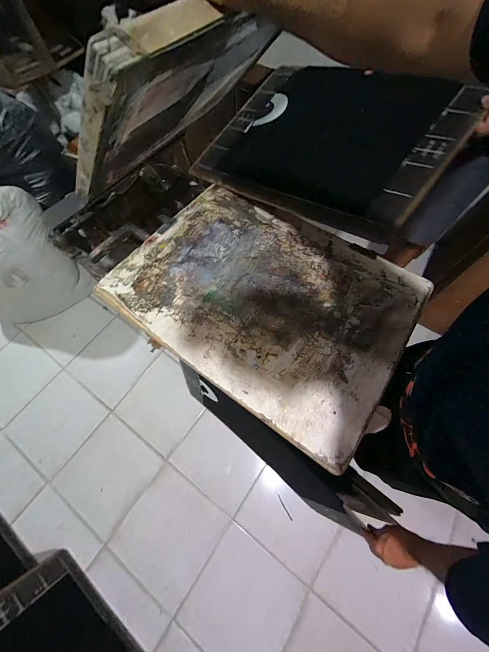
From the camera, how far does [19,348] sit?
56.29 inches

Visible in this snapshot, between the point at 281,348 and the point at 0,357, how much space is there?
1.654 metres

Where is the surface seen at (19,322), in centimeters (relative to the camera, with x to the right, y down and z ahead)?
(-129.1, -2.0, 140.7)

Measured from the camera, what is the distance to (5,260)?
1066 millimetres

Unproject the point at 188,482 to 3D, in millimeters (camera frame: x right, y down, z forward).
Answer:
(-271, 762, 1191)

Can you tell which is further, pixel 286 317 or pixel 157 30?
pixel 286 317

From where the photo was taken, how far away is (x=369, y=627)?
960 millimetres

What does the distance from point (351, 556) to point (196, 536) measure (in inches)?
26.21

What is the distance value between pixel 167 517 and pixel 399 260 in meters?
1.708

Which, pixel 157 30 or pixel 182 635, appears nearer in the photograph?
pixel 157 30

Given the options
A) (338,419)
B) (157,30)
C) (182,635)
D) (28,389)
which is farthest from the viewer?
(28,389)

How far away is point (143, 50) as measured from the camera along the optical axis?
275 millimetres

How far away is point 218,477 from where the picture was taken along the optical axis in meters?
1.193

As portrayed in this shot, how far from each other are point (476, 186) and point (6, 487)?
2.426 metres

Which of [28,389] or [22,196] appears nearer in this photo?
[22,196]

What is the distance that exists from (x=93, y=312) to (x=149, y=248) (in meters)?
1.085

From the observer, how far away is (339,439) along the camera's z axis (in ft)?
1.783

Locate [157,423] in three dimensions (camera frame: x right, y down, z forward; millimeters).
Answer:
(-449, 505, 1270)

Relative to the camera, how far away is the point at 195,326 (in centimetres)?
66.0

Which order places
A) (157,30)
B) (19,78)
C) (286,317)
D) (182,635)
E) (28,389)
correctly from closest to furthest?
(157,30)
(286,317)
(182,635)
(19,78)
(28,389)

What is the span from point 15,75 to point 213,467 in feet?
6.667

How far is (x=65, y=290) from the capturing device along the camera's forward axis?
137.5cm

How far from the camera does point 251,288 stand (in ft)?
2.326
